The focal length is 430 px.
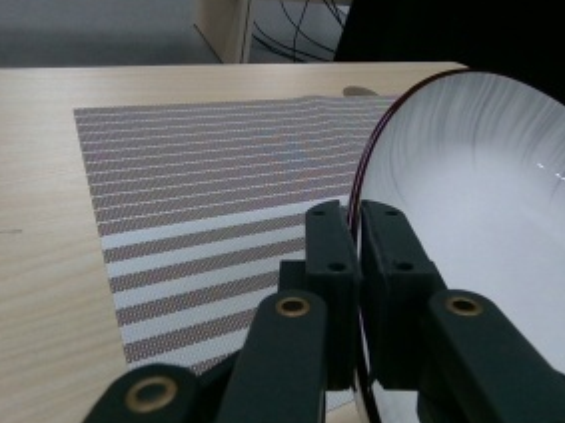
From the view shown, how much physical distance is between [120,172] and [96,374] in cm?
15.7

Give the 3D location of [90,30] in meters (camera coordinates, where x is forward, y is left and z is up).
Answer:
(1.812, 0.772, 0.733)

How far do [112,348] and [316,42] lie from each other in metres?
2.052

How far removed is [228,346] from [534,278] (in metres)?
0.159

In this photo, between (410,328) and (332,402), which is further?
(332,402)

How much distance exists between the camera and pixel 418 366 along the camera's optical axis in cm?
7.5

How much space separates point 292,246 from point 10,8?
2.033 metres

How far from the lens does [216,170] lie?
351 mm

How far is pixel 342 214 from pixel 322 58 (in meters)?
1.994

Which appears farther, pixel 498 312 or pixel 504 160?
pixel 504 160

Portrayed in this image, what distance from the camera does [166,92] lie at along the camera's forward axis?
42.4 centimetres

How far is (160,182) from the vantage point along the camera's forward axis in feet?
1.085

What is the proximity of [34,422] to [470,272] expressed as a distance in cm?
19.9

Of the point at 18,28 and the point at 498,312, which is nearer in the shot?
the point at 498,312

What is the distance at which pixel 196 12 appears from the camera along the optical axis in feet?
6.427

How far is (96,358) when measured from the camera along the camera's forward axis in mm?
227

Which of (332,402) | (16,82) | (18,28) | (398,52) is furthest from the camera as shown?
(18,28)

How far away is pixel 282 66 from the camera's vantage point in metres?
0.515

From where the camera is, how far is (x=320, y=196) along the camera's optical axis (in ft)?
1.152

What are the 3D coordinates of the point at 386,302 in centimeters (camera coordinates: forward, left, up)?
(7.4, -1.8, -1.6)

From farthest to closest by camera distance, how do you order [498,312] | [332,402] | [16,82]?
[16,82] → [332,402] → [498,312]

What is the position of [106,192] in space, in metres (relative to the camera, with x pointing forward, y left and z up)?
(0.313, 0.122, 0.013)

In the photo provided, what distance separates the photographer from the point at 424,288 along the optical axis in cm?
7.4
